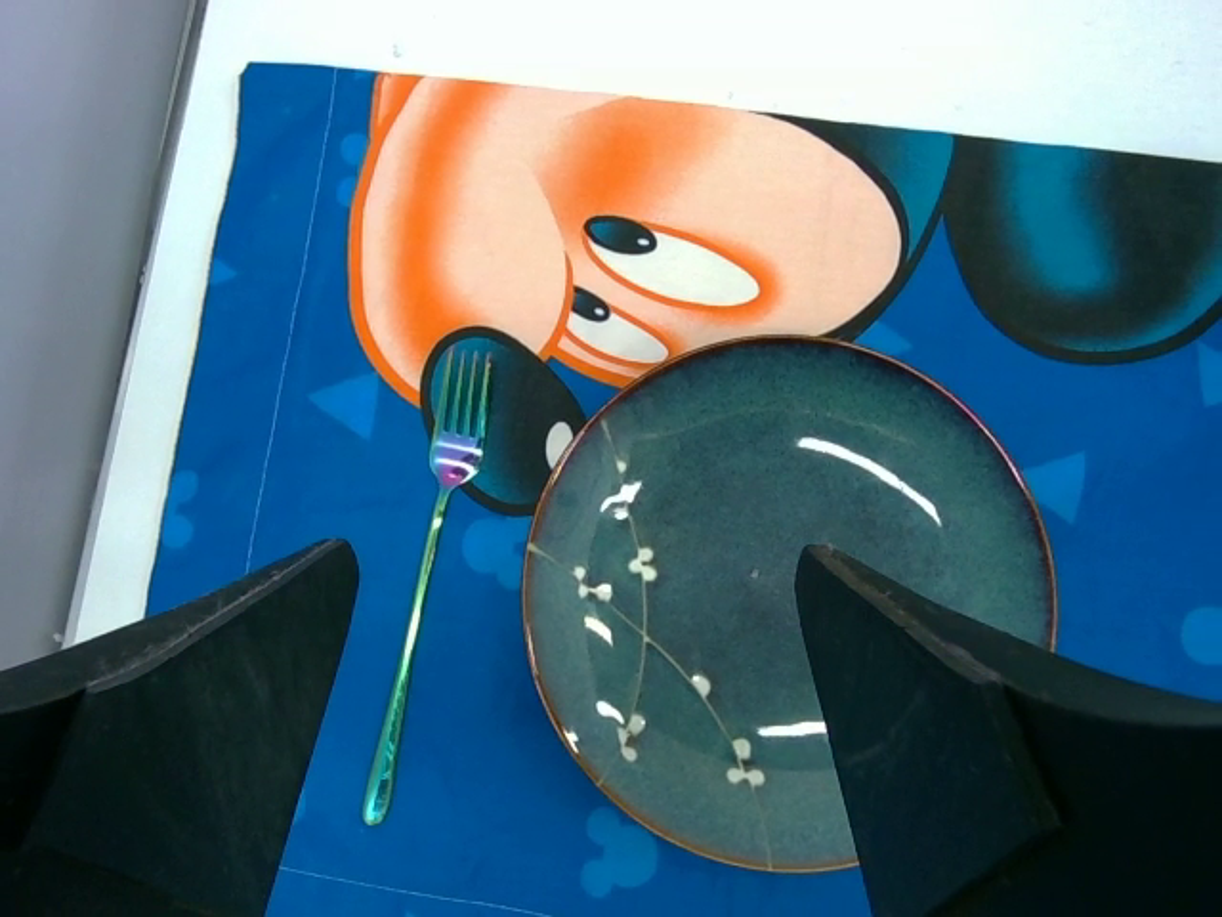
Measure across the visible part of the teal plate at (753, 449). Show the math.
Actual size: about 21.2 cm
Edges: (596, 780), (948, 393)
Apparent size = sqrt((948 - 596)^2 + (780 - 393)^2) = 523 px
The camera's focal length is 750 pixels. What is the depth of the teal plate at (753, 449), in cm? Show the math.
Depth = focal length * actual size / apparent size = 750 * 21.2 / 523 = 30.4 cm
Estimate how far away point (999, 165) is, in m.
0.34
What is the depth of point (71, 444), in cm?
37.8
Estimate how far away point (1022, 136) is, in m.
0.34
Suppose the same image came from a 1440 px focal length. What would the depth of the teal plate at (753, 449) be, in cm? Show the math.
Depth = focal length * actual size / apparent size = 1440 * 21.2 / 523 = 58.4 cm
